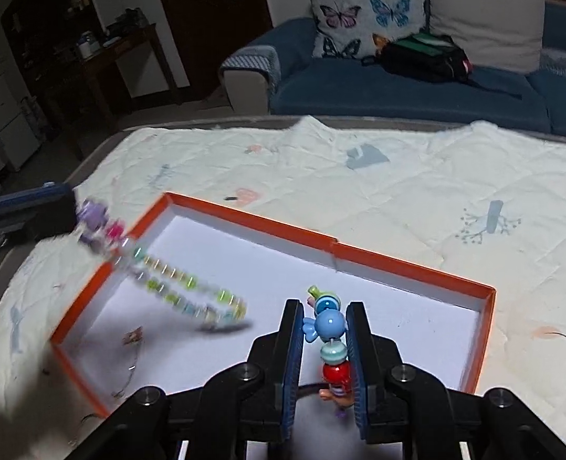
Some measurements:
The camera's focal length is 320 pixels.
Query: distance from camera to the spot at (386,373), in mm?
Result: It's 77 millimeters away.
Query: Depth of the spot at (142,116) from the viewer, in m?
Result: Its depth is about 2.655 meters.
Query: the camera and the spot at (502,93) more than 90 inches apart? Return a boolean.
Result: False
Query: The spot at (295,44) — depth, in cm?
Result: Depth: 137.0 centimeters.
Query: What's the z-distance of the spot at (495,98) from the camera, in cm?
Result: Roughly 95.5 centimeters.
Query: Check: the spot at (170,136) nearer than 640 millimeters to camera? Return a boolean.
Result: True
